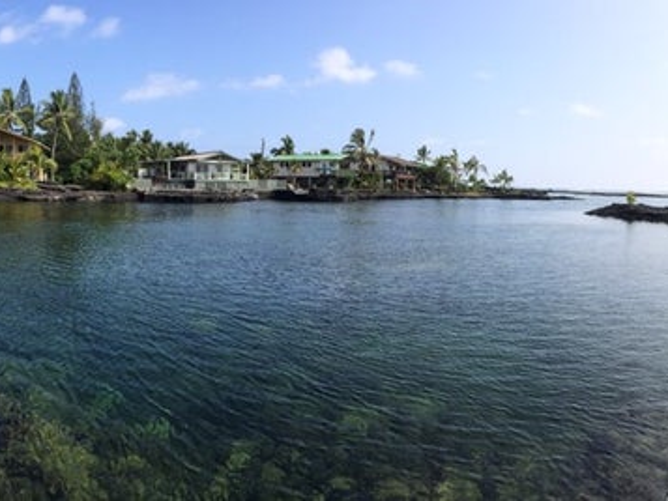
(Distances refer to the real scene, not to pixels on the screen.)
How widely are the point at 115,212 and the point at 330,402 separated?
59.9m

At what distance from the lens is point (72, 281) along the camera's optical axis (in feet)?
81.5

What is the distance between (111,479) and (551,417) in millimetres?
8470

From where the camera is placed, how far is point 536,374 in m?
15.3

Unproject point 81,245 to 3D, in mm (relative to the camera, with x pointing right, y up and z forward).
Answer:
(-15752, 289, 36386)

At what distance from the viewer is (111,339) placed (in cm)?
1655

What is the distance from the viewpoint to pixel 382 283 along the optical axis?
2828cm

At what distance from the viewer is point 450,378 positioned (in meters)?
14.6

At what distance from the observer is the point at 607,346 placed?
18.3 meters

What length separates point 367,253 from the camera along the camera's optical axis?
39716 mm

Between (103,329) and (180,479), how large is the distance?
9641mm

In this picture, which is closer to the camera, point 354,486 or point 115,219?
point 354,486

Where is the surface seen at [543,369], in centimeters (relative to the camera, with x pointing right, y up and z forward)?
(526, -301, 1578)

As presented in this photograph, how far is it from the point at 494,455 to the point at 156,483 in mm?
5690

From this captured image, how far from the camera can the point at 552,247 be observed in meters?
47.7

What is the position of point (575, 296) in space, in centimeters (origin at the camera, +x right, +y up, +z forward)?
(1014, -195, 2652)

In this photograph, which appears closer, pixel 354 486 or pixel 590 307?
pixel 354 486

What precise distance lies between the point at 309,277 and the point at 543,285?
11.0 meters

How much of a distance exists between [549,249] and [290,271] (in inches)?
937

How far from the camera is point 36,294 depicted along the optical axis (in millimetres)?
21883

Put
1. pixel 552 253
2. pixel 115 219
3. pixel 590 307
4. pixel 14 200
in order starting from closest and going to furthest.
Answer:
1. pixel 590 307
2. pixel 552 253
3. pixel 115 219
4. pixel 14 200

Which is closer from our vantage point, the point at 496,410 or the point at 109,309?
the point at 496,410

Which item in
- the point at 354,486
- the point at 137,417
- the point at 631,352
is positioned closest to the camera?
the point at 354,486
